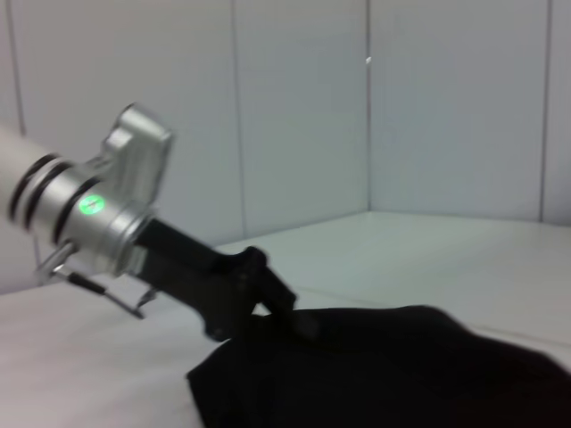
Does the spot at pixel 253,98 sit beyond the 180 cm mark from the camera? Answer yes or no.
no

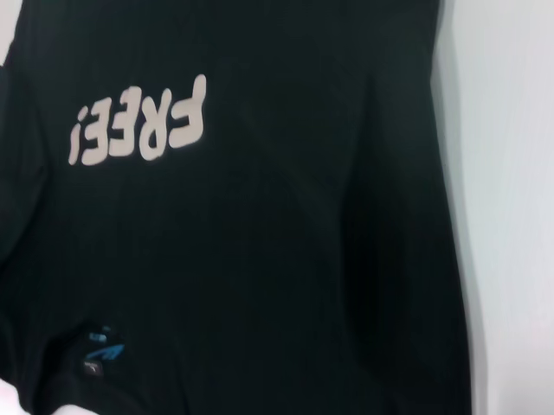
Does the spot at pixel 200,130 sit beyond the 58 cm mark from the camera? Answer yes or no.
no

